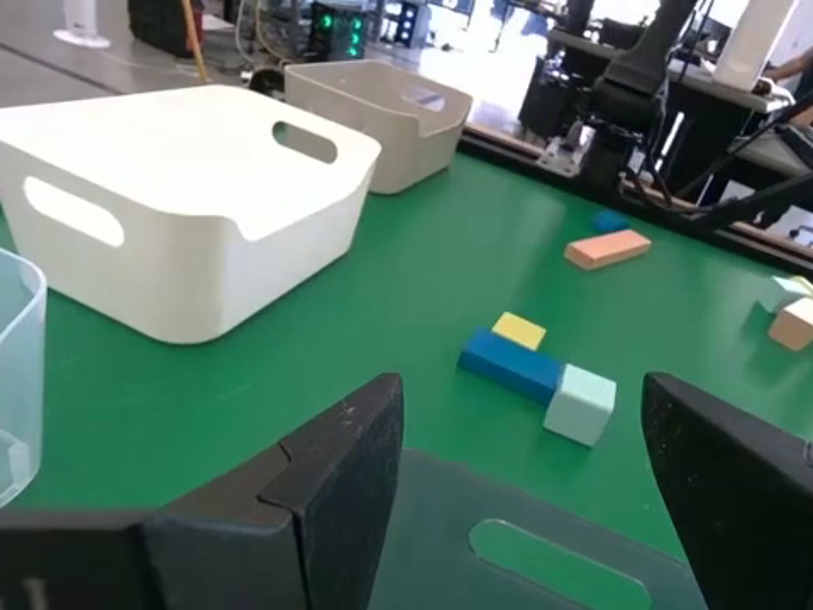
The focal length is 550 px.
the pale mint block @ (581, 404) ahead of fingertips along the gripper's axis - 166 mm
the pale mint block @ (581, 404) lateral offset from the gripper axis - 49 mm to the right
the small blue block @ (495, 358) fingertip range - 221 mm
